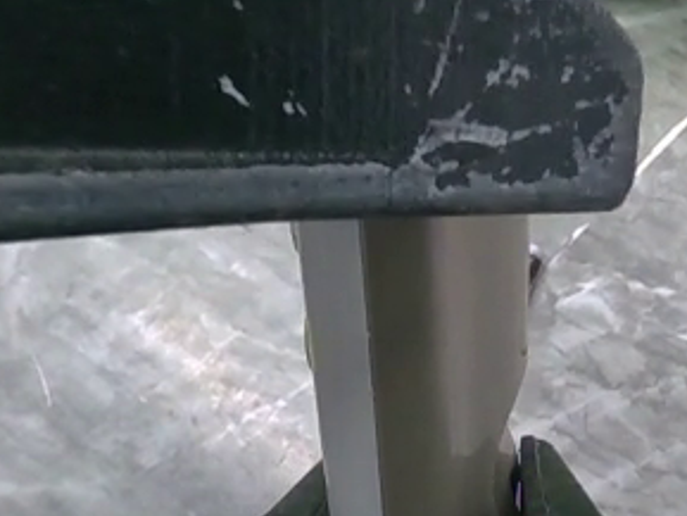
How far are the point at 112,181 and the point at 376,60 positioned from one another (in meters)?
0.023

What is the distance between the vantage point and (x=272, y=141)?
76 millimetres

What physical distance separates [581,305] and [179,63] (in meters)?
0.298

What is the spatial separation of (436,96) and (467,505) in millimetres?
46

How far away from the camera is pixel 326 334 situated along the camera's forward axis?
9.1cm

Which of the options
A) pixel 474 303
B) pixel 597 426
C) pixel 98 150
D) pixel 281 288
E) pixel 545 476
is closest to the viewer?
pixel 98 150

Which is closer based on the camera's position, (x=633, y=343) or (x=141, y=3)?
(x=141, y=3)

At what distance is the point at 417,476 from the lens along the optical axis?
3.75 inches

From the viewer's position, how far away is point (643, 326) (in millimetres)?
346

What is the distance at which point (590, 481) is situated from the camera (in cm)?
31.7

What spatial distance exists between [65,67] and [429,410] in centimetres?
4.5

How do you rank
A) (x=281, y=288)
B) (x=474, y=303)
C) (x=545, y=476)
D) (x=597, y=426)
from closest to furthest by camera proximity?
(x=474, y=303) → (x=545, y=476) → (x=597, y=426) → (x=281, y=288)

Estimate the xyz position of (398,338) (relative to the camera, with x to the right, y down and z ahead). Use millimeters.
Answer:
(5, 8, 89)

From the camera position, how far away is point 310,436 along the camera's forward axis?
1.094 ft

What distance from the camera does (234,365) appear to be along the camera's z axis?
0.348 metres

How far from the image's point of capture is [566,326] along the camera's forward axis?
0.348m

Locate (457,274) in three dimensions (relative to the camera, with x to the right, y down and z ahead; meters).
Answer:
(0.011, 0.002, 0.091)

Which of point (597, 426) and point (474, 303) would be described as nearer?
point (474, 303)

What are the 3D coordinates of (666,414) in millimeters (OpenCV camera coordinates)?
(118, 57, 328)

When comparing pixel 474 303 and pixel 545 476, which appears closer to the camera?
pixel 474 303

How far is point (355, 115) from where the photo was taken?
0.255 feet

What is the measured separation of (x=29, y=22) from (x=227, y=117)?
1.5cm
